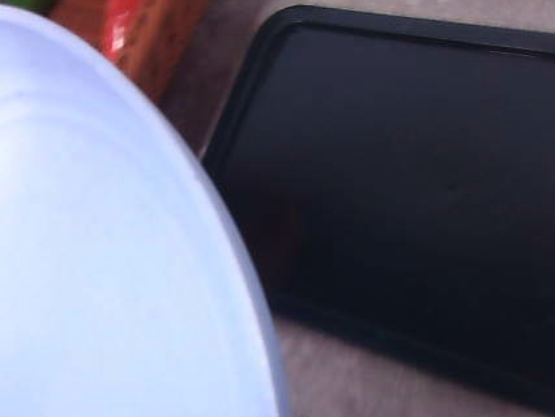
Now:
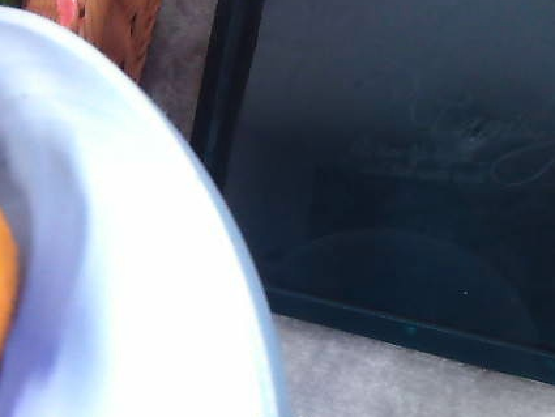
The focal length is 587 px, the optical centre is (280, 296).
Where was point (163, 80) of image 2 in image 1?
[186, 93]
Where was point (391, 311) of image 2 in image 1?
[363, 319]
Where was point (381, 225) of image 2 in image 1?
[366, 248]
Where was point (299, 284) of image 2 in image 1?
[285, 286]
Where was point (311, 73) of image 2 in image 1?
[324, 115]
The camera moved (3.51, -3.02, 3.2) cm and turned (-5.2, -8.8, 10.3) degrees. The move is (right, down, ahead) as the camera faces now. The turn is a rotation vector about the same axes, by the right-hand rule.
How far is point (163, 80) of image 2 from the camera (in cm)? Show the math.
In image 1: (186, 93)
Lens distortion: small
With the camera's turn undone = (186, 93) rotated by (5.2, 8.8, -10.3) degrees = (235, 48)
Parallax in x = 235 − 163 = 72 px
Pixels from centre = 235 − 280 = -45 px
Depth = (focal length × move right − pixels from centre × move ahead) / parallax = (587 × 3.51 − (-45) × 3.2) / 72 = (2060.37 − (-144)) / 72 = 2204.37 / 72 = 30.6 cm
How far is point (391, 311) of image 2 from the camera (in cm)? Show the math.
In image 1: (363, 319)
Lens distortion: small
With the camera's turn undone = (363, 319) rotated by (5.2, 8.8, -10.3) degrees = (456, 242)
Parallax in y = 242 − 311 = -69 px
Pixels from centre = 242 − 296 = -54 px
Depth = (focal length × move down − pixels from centre × move ahead) / parallax = (587 × (-3.02) − (-54) × 3.2) / (-69) = (-1772.74 − (-172.8)) / (-69) = -1599.94 / (-69) = 23.2 cm
